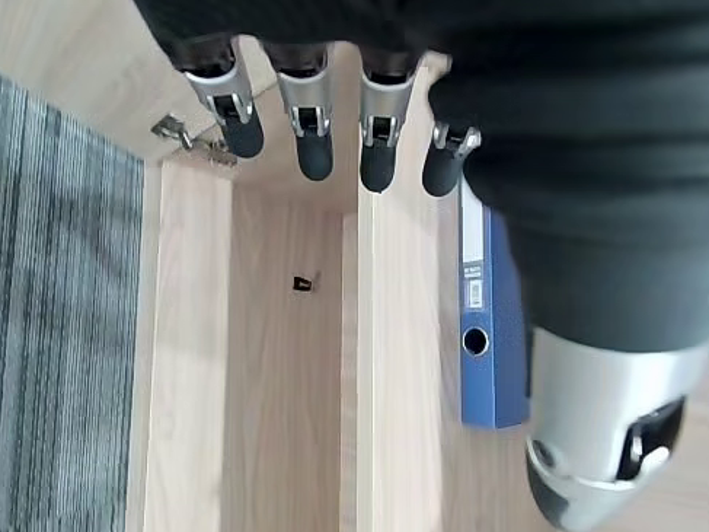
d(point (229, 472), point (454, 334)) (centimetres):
43.3
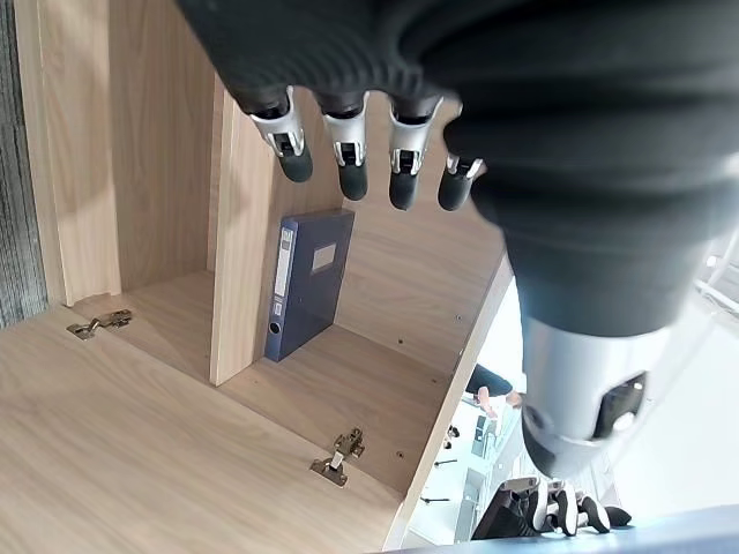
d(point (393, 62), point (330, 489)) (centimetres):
55.1
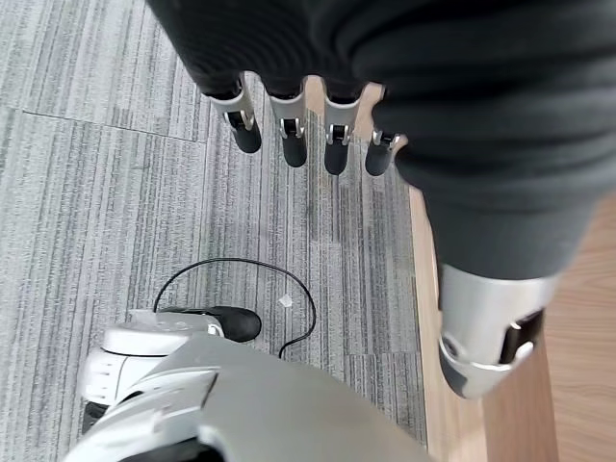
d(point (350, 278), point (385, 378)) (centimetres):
23.8
